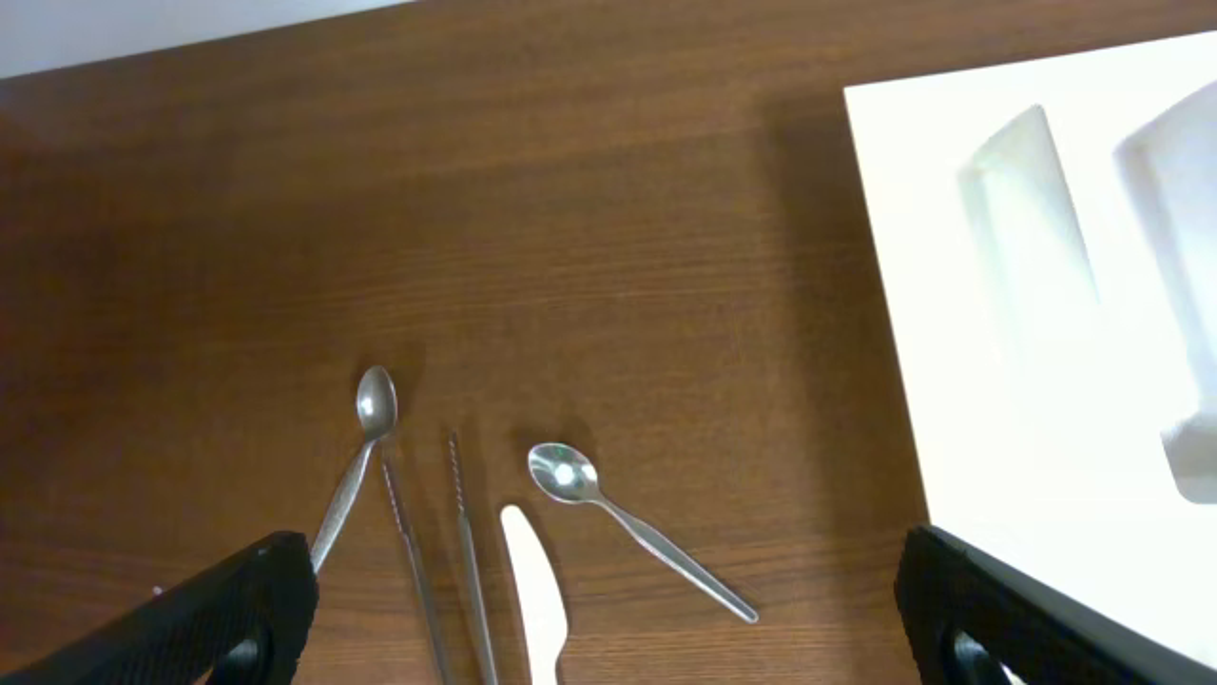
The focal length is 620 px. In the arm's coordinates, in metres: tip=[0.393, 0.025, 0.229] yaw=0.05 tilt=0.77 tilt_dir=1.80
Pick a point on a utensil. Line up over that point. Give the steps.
Utensil: at (560, 467)
Going straight down, the gripper lands at: (686, 543)
Offset right in the picture ≈ -0.066 m
Offset up in the picture ≈ 0.038 m
Picture right, in the arm's axes = (cos(yaw), sin(yaw)) = (cos(0.05), sin(0.05)) = (0.999, 0.050)
Picture up, in the arm's axes = (-sin(yaw), cos(yaw)) = (-0.050, 0.999)
Move = offset right × picture right + offset up × picture up = -0.066 × (0.999, 0.050) + 0.038 × (-0.050, 0.999) = (-0.068, 0.035) m
Target = tip + move = (0.393, 0.025) + (-0.068, 0.035) = (0.325, 0.060) m
Distance to move = √((-0.068)² + 0.035²) = 0.076 m
Lined up already (within 0.02 m)? 0.076 ≥ 0.02, so no
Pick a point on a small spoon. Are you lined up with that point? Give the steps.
Small spoon: at (373, 396)
Going straight down, the gripper lands at: (686, 543)
Offset right in the picture ≈ -0.175 m
Offset up in the picture ≈ 0.079 m
Picture right, in the arm's axes = (cos(yaw), sin(yaw)) = (cos(0.05), sin(0.05)) = (0.999, 0.050)
Picture up, in the arm's axes = (-sin(yaw), cos(yaw)) = (-0.050, 0.999)
Move = offset right × picture right + offset up × picture up = -0.175 × (0.999, 0.050) + 0.079 × (-0.050, 0.999) = (-0.179, 0.070) m
Target = tip + move = (0.393, 0.025) + (-0.179, 0.070) = (0.214, 0.095) m
Distance to move = √((-0.179)² + 0.070²) = 0.192 m
Lined up (within 0.02 m)? 0.192 ≥ 0.02, so no
